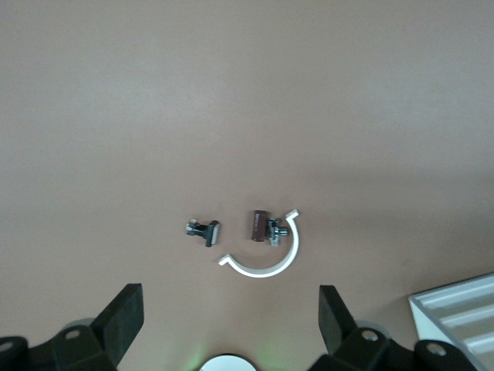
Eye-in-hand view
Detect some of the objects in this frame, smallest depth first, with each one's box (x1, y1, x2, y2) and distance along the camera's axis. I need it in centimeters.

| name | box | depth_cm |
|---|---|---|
| dark brown cylinder | [252, 210, 268, 242] | 61.2 |
| black plastic connector | [186, 219, 220, 247] | 61.9 |
| white curved tube | [218, 209, 299, 278] | 63.9 |

